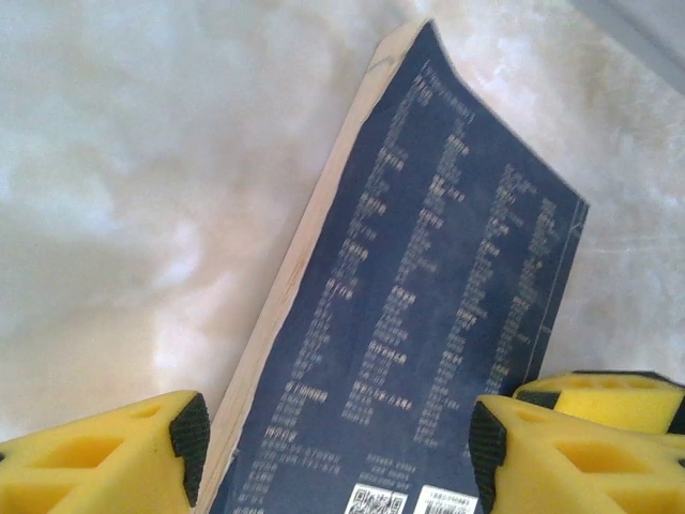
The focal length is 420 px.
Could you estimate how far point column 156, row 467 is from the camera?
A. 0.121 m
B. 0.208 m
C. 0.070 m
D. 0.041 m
C. 0.070 m
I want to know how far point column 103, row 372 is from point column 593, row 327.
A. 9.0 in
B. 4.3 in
A. 9.0 in
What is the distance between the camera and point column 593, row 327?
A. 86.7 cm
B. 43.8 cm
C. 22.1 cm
C. 22.1 cm
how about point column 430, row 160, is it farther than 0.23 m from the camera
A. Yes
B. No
B. No
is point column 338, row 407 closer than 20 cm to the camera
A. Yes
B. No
A. Yes
